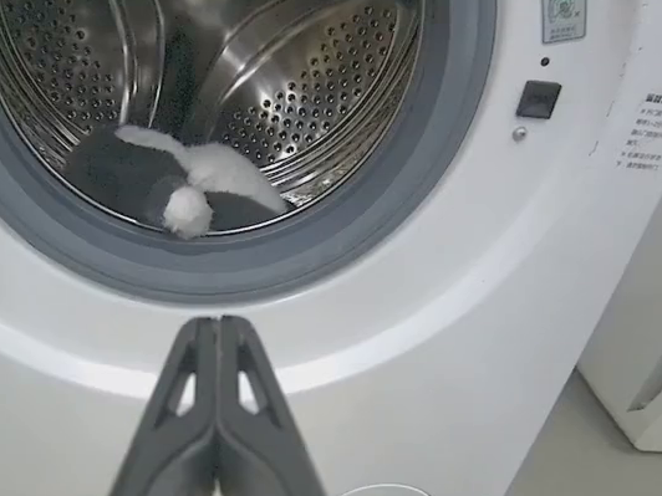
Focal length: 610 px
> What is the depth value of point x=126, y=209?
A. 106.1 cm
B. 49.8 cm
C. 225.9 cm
B
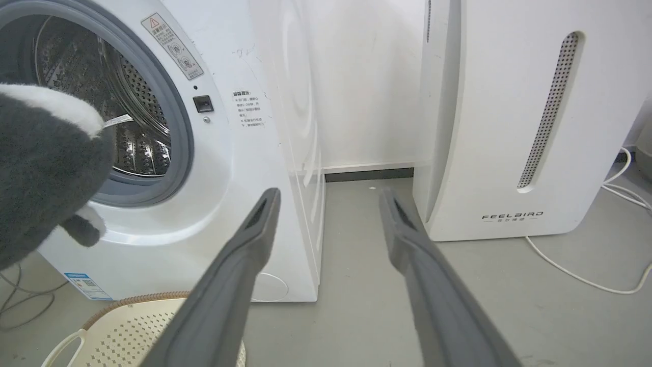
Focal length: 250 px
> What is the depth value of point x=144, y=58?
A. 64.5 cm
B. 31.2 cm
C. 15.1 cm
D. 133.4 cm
B
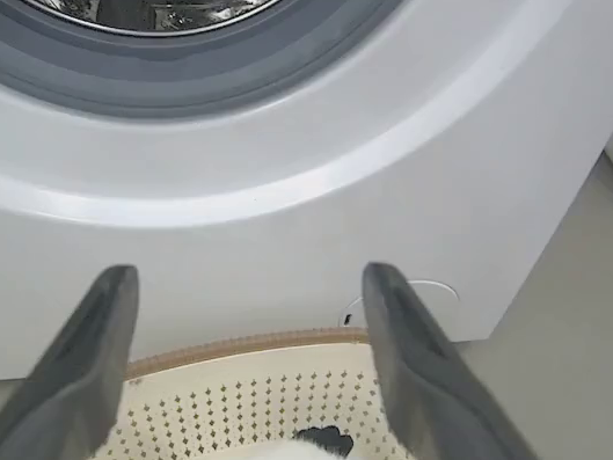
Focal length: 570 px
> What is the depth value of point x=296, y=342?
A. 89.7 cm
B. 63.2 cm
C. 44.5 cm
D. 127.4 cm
C
